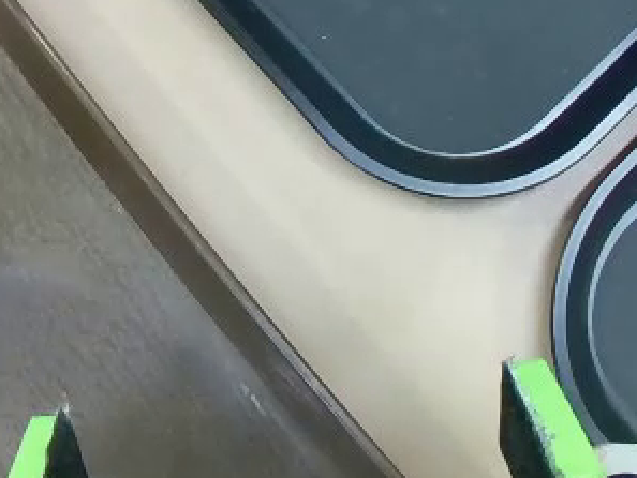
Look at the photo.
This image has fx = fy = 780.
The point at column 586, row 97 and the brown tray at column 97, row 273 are one hundred sixty-nine millimetres apart.
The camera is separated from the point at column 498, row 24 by two hundred forty-one millimetres.
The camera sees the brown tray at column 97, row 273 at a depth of two hundred forty-nine millimetres.
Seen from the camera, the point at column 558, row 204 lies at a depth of two hundred thirty-nine millimetres.
